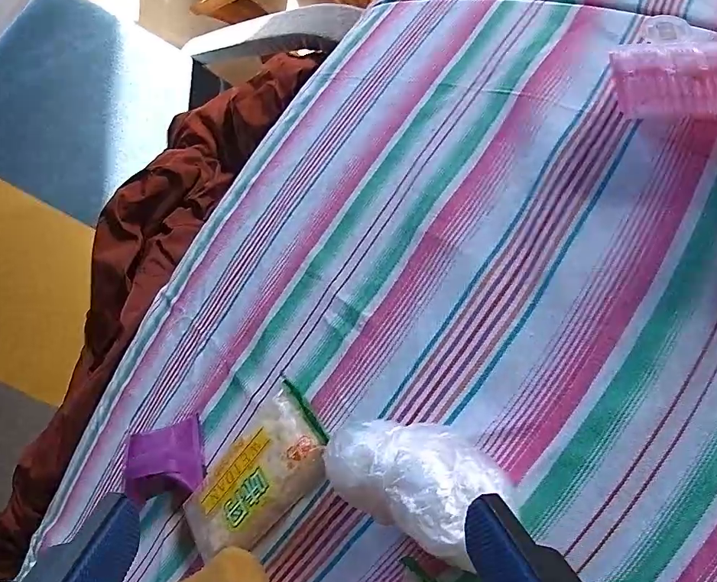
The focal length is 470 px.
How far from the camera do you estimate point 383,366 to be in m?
0.220

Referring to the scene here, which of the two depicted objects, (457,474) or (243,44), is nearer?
(457,474)

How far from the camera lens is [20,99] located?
654 millimetres

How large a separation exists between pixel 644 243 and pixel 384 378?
0.132 metres

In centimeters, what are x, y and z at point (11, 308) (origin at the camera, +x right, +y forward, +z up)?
(-66.7, 73.4, -0.8)

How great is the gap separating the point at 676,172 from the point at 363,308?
170mm

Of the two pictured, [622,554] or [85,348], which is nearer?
[622,554]

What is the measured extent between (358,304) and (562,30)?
0.217 metres

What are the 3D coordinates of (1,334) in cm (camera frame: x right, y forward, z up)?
(-70.1, 73.5, -5.9)

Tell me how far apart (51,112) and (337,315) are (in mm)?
780

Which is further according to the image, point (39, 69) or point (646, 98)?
point (39, 69)

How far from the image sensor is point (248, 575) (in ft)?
0.589

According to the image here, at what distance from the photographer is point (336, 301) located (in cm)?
25.7

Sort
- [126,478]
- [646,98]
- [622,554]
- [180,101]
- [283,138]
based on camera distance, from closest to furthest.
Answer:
[622,554]
[646,98]
[126,478]
[283,138]
[180,101]

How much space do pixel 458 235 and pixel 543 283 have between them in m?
0.053

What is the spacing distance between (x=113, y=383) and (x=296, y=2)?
3.570ft

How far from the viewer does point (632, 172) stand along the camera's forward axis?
0.181 meters

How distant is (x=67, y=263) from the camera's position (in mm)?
772

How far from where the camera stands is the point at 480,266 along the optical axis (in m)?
0.211

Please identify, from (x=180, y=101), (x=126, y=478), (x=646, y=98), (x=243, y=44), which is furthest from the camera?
(x=180, y=101)

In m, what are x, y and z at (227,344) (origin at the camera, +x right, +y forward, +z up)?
(-0.086, 0.298, -0.035)

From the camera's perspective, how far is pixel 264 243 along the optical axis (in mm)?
322

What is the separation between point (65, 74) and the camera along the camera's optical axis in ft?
2.242
